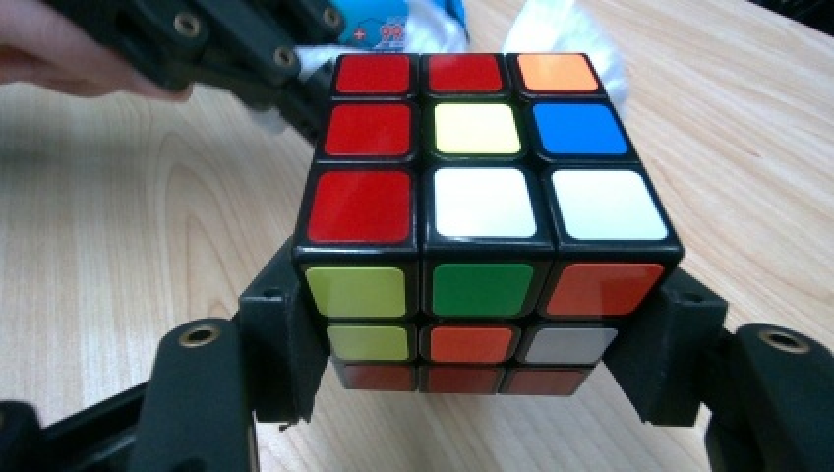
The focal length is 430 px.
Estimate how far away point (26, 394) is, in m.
0.141
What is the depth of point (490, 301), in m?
0.062
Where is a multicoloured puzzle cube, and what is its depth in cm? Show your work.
Location: (488, 246)
Endpoints: (297, 224), (669, 224)
Span in pixels = 669 - 297 = 372 px
Physical span ≈ 5.0 cm
Distance from the camera = focal length × physical span / span in pixels = 430 × 5.0 / 372 = 5.8 cm
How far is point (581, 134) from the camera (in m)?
0.067
